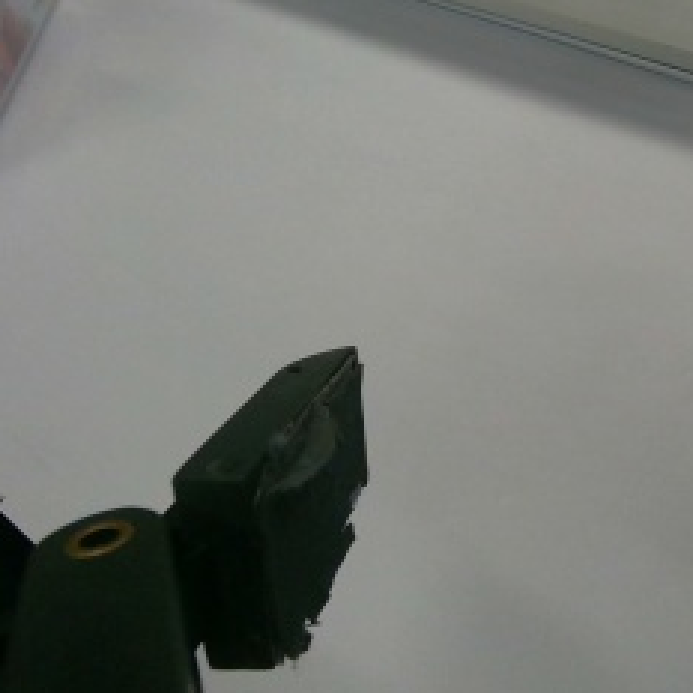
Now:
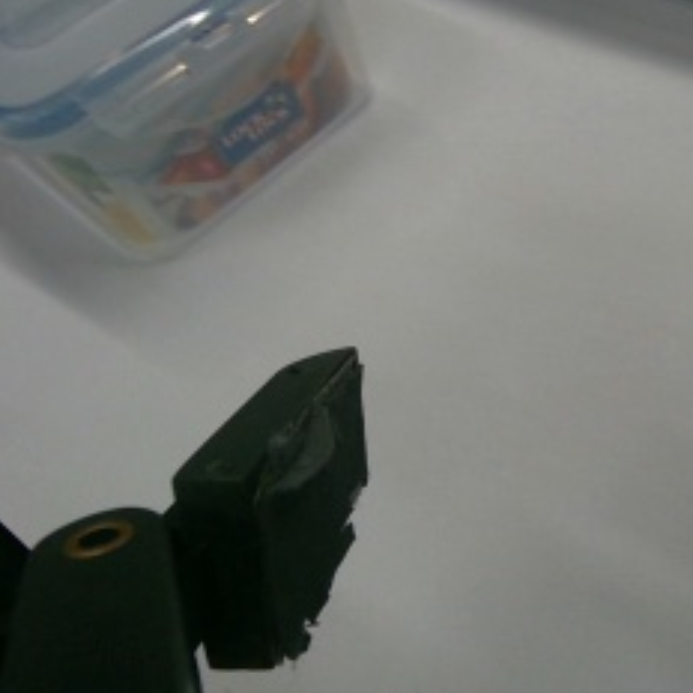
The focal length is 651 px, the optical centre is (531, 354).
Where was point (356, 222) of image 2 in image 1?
[364, 272]
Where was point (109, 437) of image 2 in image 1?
[132, 464]
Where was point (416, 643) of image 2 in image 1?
[409, 655]
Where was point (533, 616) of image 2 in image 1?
[516, 631]
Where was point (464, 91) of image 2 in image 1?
[465, 155]
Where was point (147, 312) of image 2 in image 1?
[171, 351]
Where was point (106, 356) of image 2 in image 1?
[132, 391]
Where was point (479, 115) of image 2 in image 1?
[478, 177]
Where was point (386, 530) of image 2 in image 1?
[385, 551]
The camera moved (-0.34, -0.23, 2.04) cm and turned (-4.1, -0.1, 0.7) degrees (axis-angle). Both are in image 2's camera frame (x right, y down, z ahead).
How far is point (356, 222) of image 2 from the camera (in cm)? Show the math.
In image 1: (364, 272)
Lens distortion: small
Corrected for the turn = (364, 272) rotated by (4.1, 0.1, -0.7) degrees = (362, 226)
Parallax in x = 362 − 356 = 6 px, too small to triangulate
Depth ≈ 22.7 cm
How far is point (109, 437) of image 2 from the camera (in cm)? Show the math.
In image 1: (132, 464)
Lens distortion: small
Corrected for the turn = (132, 464) rotated by (4.1, 0.1, -0.7) degrees = (138, 421)
Parallax in x = 138 − 109 = 29 px
Pixels from centre = 138 − 531 = -393 px
Depth = (focal length × move right − pixels from centre × move ahead) ÷ parallax = (651 × (-0.34) − (-393) × 2.04) ÷ 29 = (-221.34 − (-801.72)) ÷ 29 = 580.38 ÷ 29 = 20.0 cm
